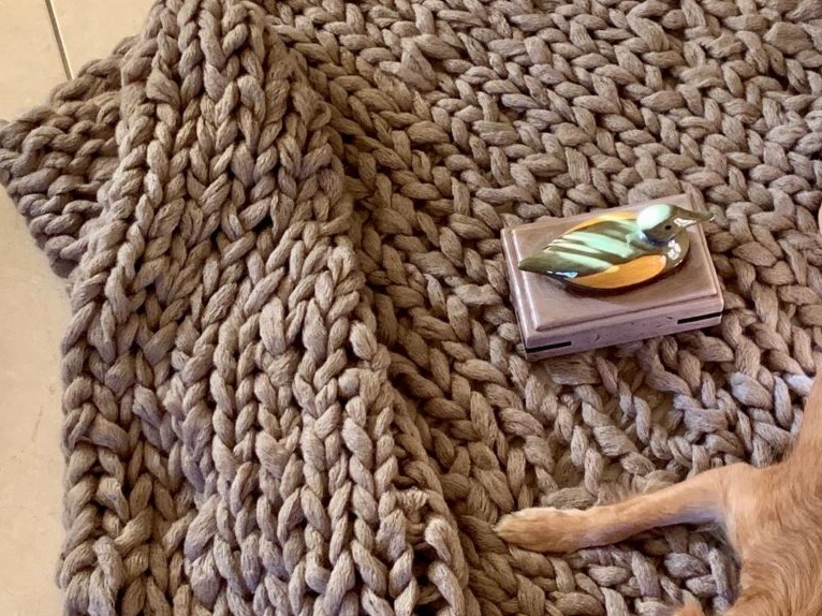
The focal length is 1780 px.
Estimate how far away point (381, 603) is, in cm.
106.1
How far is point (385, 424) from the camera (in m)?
1.10
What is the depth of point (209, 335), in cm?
113.0
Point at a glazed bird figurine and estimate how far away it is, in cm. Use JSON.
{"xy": [617, 248], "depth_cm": 112.1}
